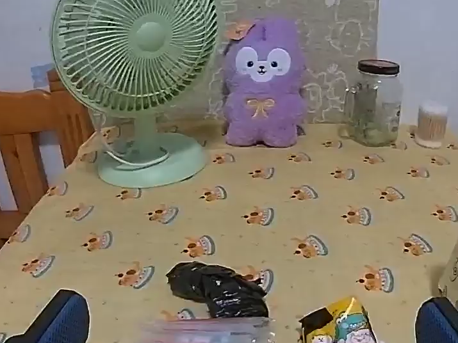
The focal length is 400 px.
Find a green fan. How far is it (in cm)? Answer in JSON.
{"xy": [137, 54], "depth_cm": 41.5}
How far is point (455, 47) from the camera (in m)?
0.68
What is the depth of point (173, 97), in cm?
50.1
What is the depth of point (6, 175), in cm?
77.5
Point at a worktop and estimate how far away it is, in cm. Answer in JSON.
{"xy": [373, 195], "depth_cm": 50.3}
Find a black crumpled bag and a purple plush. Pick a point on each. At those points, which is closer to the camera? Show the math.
Black crumpled bag: at (214, 285), depth ≈ 31.0 cm
Purple plush: at (261, 86), depth ≈ 62.1 cm
Depths: 31.0 < 62.1
Closer: black crumpled bag
